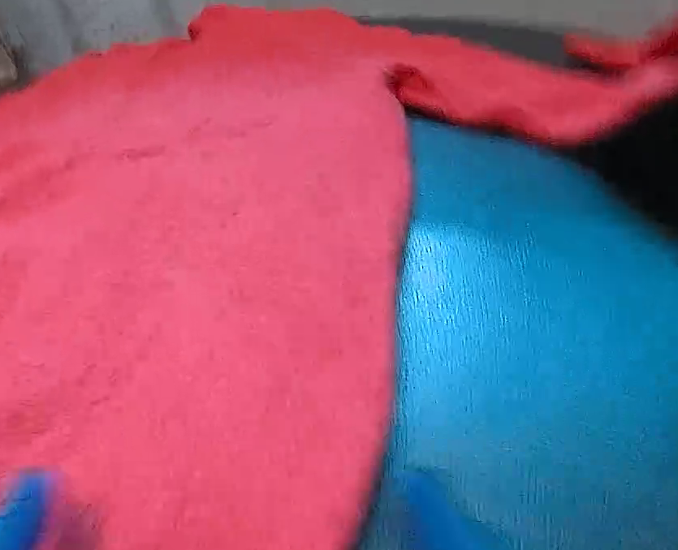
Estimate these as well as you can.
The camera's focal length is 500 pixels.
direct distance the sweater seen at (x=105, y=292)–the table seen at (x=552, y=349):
6.2 inches.
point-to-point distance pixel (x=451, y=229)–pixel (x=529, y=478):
3.9 inches.
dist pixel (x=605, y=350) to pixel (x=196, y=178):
7.1 inches.
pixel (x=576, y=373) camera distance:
5.6 inches.
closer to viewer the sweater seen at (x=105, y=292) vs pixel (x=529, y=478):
Pixel (x=529, y=478).
